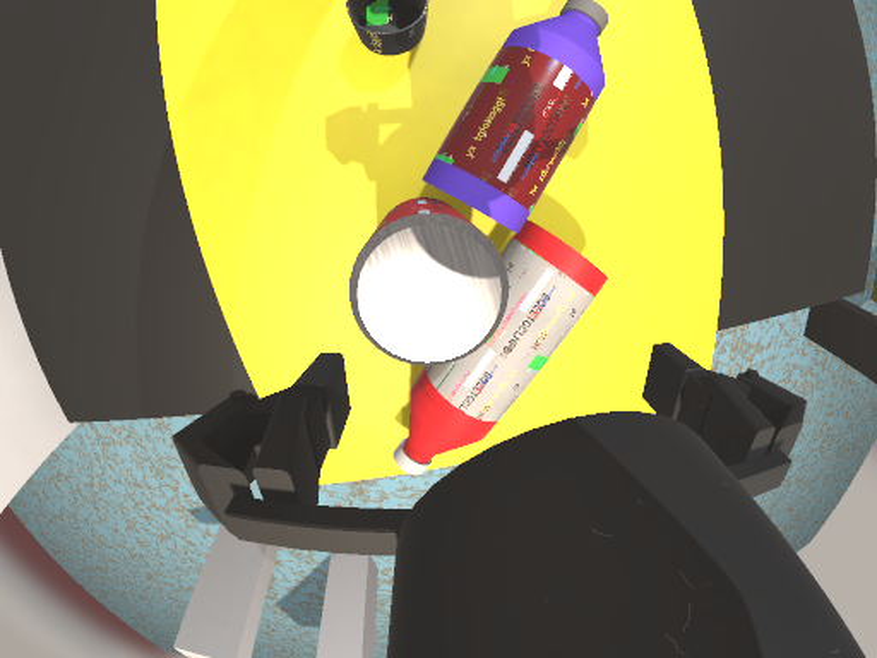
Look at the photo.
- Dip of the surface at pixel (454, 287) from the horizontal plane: 0 degrees
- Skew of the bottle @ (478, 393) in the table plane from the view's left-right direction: 58 degrees
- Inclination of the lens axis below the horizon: 66 degrees
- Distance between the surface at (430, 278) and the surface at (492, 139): 9 centimetres
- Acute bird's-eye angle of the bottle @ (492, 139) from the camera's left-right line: 61 degrees
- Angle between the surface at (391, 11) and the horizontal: 0 degrees
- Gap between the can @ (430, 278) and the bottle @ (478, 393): 1 centimetre
